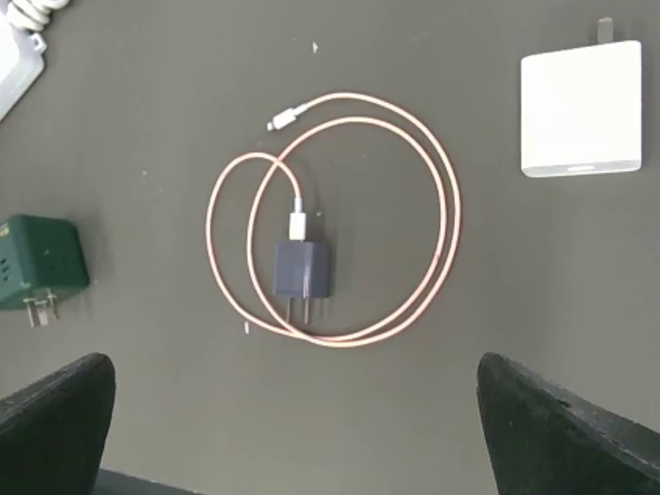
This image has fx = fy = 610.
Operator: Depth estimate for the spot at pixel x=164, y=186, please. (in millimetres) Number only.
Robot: 441
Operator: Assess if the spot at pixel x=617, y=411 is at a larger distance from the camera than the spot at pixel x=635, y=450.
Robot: yes
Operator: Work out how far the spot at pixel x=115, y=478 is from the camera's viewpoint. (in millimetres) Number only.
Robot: 448
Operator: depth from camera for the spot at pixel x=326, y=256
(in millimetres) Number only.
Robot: 371
